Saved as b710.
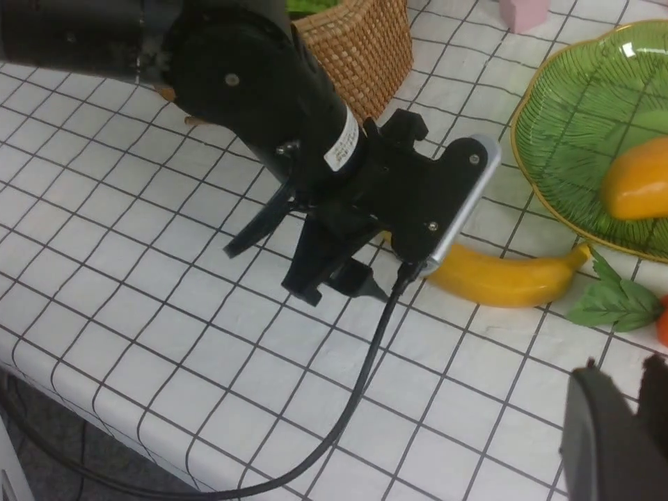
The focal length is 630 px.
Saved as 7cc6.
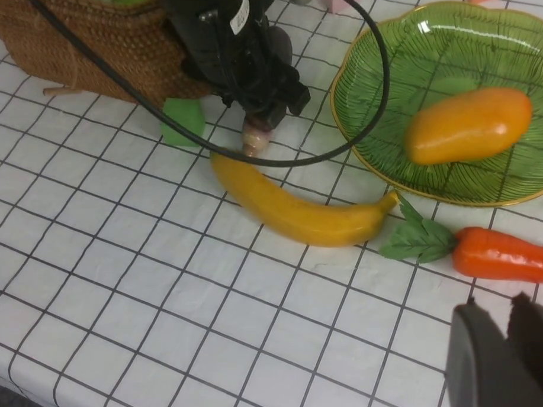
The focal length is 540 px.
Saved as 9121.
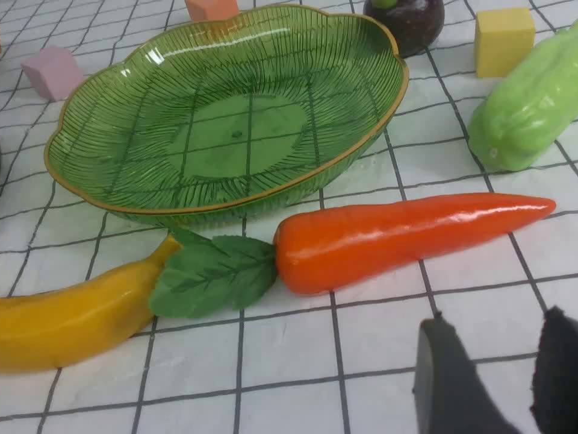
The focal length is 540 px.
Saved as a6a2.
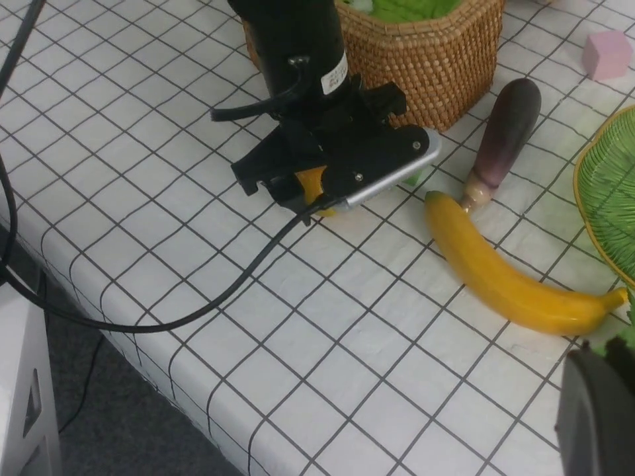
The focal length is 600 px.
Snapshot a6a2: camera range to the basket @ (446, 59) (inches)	20.7
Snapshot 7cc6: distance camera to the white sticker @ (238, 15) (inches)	15.0
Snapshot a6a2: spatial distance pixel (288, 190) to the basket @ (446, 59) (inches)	7.6
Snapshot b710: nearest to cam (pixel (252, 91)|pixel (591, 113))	pixel (252, 91)
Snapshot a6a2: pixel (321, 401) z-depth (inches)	18.1
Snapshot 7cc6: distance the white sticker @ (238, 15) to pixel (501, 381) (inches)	13.5
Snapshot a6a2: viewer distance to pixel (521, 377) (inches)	17.7
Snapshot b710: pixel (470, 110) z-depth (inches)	23.3
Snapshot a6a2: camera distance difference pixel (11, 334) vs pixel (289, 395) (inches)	3.5
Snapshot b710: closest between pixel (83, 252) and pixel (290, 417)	pixel (290, 417)
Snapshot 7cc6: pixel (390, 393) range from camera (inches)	16.2
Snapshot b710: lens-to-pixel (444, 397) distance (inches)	17.7
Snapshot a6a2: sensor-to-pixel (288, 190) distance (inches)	18.2
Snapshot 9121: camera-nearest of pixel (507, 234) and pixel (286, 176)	pixel (507, 234)
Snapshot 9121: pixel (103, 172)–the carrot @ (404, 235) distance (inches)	9.1
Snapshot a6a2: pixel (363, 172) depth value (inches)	16.1
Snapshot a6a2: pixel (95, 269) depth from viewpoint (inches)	22.0
